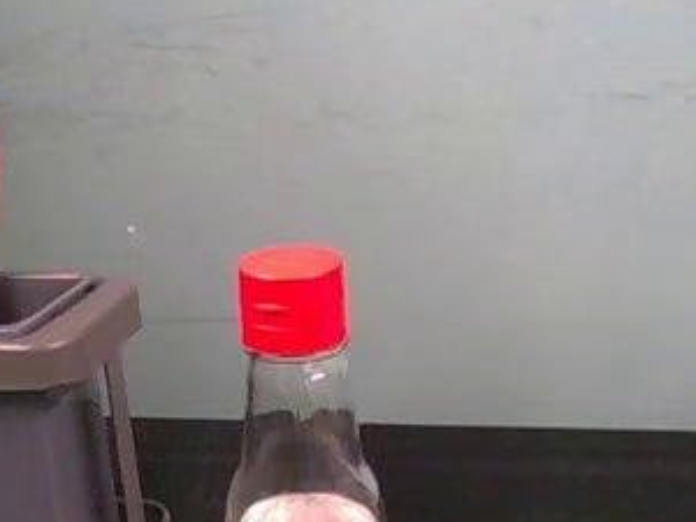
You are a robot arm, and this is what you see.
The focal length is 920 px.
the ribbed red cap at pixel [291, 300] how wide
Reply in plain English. Around 0.028 metres across.
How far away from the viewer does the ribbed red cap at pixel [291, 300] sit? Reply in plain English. Roughly 0.232 metres from the viewpoint.
